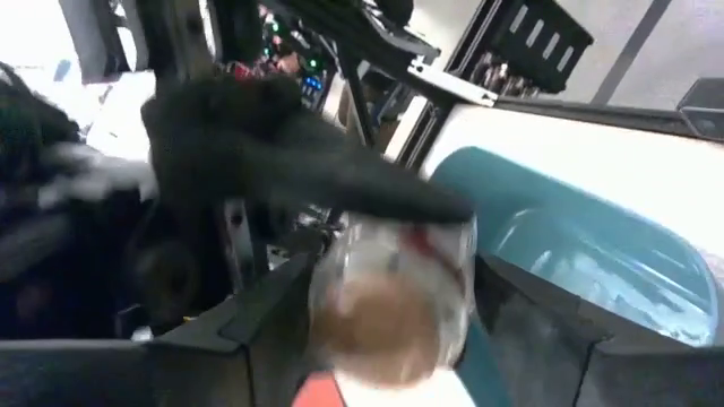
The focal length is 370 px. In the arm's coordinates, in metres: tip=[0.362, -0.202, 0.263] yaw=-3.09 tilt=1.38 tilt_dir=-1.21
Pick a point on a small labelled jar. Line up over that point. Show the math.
Small labelled jar: pixel (390, 289)
Where the gripper would land: (398, 270)
Offset right in the picture ~ 0.008 m (as if seen from straight overhead; perspective puts the point's pixel left of the landing spot)
Offset up in the picture ~ -0.015 m
Picture right, in the arm's axes = (cos(yaw), sin(yaw)) = (cos(-3.09), sin(-3.09)) = (-0.999, -0.052)
Picture up, in the arm's axes = (-sin(yaw), cos(yaw)) = (0.052, -0.999)
Move = offset right * picture right + offset up * picture up = 0.008 * (-0.999, -0.052) + (-0.015) * (0.052, -0.999) = (-0.009, 0.015) m
Target = tip + move = (0.362, -0.202) + (-0.009, 0.015) = (0.353, -0.187) m
Length of the move = sqrt((-0.009)**2 + 0.015**2) = 0.017 m
Lined up before the move (within 0.02 m)? 0.017 < 0.02, so yes
